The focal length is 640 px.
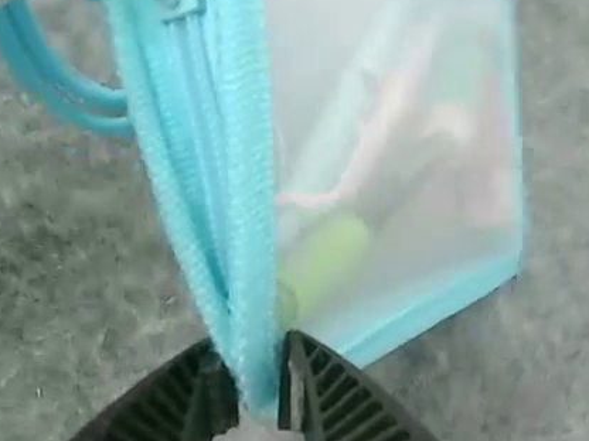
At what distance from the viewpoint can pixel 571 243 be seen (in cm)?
29.2

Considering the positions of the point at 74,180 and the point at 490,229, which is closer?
the point at 74,180

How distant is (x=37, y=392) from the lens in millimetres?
231

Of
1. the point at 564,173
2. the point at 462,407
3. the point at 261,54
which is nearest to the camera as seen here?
the point at 261,54

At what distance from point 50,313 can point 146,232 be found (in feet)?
0.148

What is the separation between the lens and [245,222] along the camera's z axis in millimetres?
106

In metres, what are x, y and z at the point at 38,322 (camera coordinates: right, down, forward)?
(-0.093, 0.037, 0.234)

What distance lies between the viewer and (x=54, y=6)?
0.812 feet

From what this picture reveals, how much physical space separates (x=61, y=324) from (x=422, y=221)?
14.0 centimetres

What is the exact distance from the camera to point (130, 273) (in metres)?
0.243

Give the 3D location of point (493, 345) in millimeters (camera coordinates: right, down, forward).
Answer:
(87, 55, 276)

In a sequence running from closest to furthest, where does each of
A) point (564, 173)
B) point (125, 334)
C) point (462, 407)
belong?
point (125, 334)
point (462, 407)
point (564, 173)

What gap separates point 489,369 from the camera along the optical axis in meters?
0.274

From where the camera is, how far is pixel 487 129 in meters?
0.272

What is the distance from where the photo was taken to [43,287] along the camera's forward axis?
23.5 cm

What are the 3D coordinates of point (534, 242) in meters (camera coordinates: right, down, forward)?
(0.109, 0.010, 0.287)

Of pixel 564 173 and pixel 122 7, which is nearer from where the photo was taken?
pixel 122 7

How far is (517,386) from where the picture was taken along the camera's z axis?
276mm

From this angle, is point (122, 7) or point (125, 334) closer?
point (122, 7)

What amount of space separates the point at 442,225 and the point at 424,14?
0.087 meters

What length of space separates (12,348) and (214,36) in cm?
17.2

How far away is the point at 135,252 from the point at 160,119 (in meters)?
0.142

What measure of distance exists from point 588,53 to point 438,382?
0.172 metres
